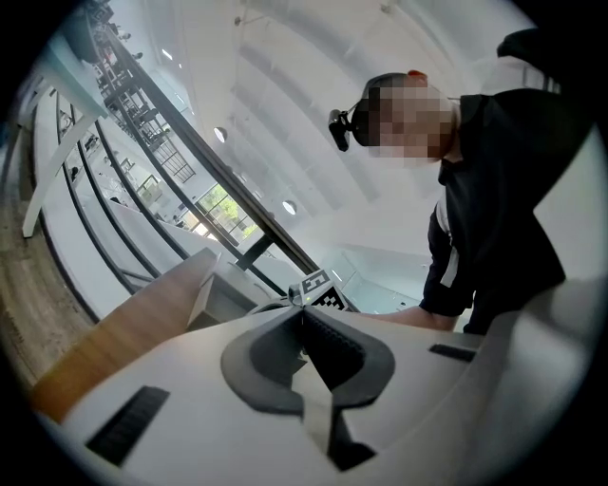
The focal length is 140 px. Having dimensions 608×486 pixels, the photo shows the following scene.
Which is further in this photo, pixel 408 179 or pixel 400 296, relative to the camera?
pixel 400 296

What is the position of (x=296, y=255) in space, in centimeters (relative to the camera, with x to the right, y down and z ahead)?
(-2.9, 8.5, 73.4)

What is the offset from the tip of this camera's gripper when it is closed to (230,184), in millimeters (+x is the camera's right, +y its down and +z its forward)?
(-331, -299, 472)

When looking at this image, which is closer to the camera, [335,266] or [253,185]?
[335,266]

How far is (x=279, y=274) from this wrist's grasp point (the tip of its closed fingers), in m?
2.23

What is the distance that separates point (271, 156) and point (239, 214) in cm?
357.9

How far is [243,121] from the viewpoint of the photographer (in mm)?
4120

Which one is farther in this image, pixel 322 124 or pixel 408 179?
pixel 322 124

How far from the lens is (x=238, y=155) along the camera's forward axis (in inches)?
240.22

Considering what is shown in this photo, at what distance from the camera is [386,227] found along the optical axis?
256.8 cm

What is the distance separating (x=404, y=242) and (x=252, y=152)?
6.33m

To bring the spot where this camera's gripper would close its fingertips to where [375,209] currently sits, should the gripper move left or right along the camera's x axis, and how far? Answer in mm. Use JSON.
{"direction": "right", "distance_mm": 1790}

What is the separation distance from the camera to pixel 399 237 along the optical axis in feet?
7.03

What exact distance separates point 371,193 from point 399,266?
7.268 feet

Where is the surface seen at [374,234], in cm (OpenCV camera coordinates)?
(142.9, -8.7, 265.8)

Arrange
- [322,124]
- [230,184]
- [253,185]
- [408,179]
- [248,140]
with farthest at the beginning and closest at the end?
1. [253,185]
2. [248,140]
3. [322,124]
4. [408,179]
5. [230,184]

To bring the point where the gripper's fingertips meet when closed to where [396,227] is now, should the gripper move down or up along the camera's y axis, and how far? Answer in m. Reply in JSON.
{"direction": "up", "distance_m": 0.274}

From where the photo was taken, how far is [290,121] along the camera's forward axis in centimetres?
323.7

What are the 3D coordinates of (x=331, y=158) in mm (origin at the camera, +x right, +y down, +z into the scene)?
(754, -2123, 3455)

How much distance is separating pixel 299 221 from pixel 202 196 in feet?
17.51

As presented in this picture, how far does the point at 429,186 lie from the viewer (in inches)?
83.63

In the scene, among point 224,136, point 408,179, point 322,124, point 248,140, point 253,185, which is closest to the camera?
point 408,179

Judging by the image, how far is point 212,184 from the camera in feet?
21.51

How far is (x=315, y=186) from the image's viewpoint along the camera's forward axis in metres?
4.75

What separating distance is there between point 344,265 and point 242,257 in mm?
3964

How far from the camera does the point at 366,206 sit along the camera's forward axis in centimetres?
367.2

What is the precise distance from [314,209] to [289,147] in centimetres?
262.4
